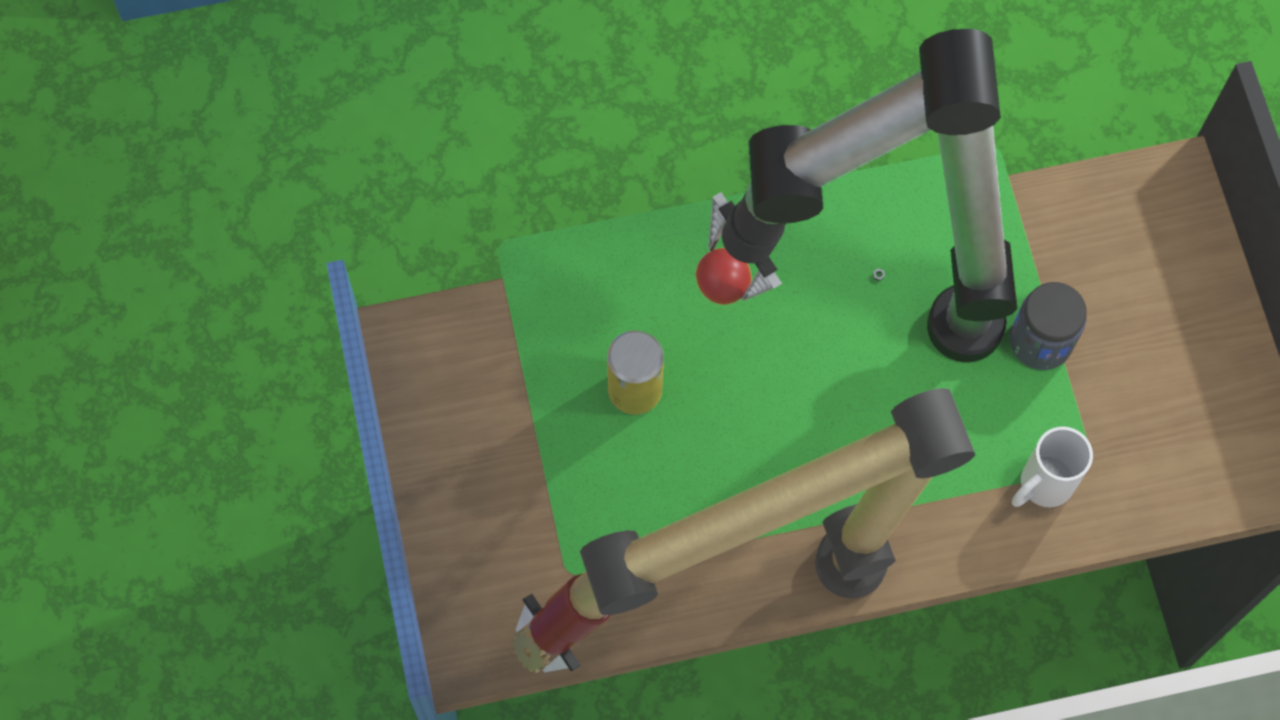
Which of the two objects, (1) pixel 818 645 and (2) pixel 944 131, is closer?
(2) pixel 944 131

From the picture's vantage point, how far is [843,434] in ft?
9.010

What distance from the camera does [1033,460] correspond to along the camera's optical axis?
2.645m

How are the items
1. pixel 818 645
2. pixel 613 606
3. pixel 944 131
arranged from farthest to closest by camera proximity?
pixel 818 645, pixel 613 606, pixel 944 131

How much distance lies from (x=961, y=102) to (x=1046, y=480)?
66.1cm

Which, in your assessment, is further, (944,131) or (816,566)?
(816,566)

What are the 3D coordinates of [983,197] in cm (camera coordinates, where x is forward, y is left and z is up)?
(236.4, -35.9, 17.0)

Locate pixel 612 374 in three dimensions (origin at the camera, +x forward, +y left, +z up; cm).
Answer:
(265.6, 3.2, -1.7)

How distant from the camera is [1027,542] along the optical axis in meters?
2.702

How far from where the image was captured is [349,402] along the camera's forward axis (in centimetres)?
361.6

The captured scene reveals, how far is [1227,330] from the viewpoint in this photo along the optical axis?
9.179 feet

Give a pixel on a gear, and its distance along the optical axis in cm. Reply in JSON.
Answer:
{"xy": [529, 651], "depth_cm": 257.4}

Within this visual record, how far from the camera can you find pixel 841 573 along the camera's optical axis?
2580 millimetres

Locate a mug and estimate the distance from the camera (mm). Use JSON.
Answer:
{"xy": [1054, 468], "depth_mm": 2729}

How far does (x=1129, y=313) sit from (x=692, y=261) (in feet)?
1.790

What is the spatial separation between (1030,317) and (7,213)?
1.839 m

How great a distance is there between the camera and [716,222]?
2548 millimetres

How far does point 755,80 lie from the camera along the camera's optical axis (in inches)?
150.41

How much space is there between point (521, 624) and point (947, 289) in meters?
0.677
